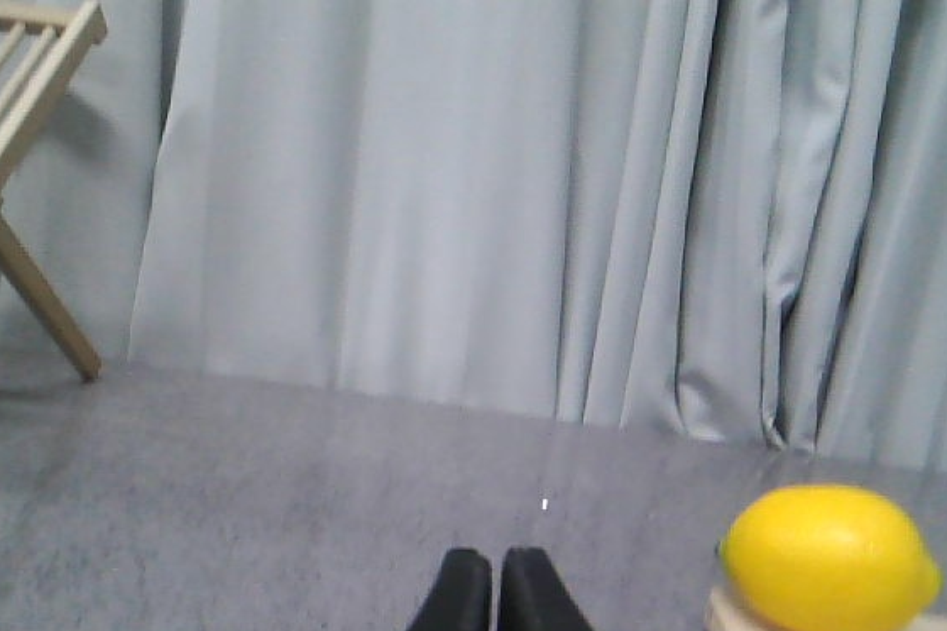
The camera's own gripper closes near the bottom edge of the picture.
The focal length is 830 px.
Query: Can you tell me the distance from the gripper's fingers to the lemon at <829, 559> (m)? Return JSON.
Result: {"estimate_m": 0.279}
